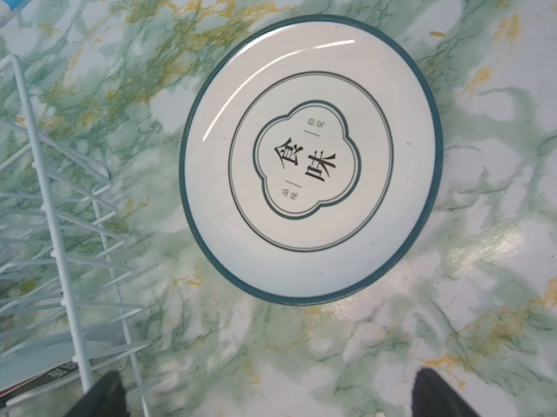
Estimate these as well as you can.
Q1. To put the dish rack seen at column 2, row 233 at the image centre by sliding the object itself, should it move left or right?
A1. right

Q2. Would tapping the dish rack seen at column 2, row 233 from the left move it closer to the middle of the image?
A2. yes

